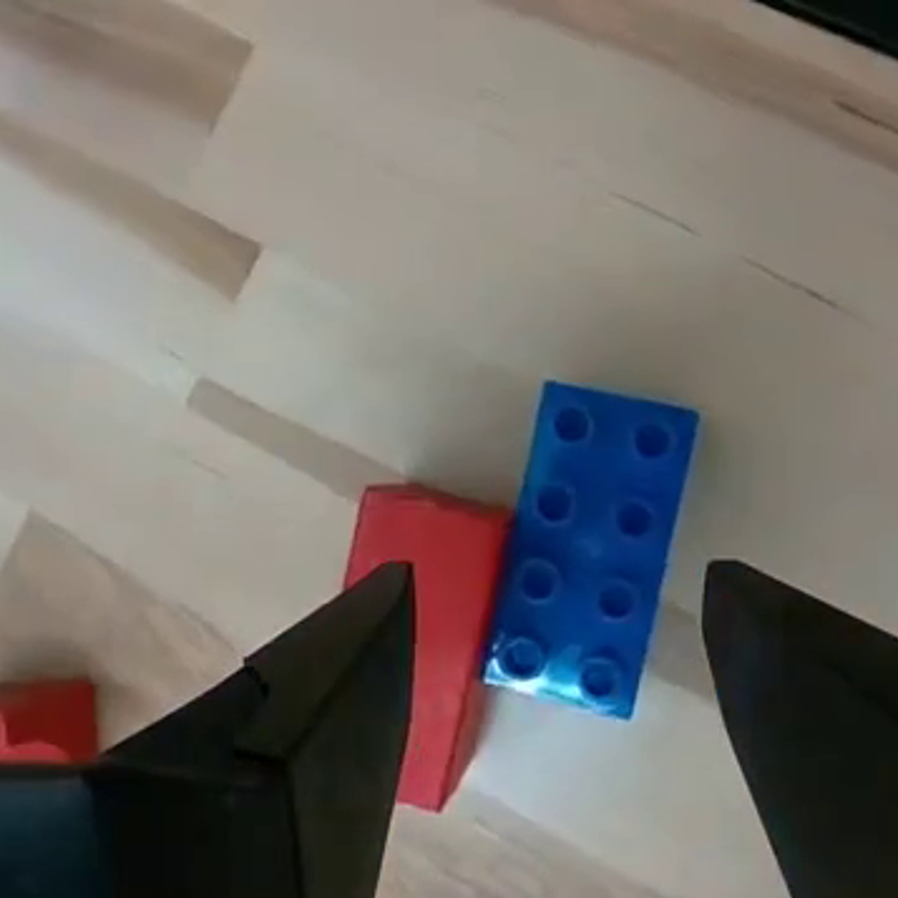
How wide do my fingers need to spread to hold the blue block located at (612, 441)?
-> 3 centimetres
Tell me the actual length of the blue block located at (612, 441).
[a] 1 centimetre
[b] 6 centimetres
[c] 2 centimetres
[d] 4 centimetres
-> b
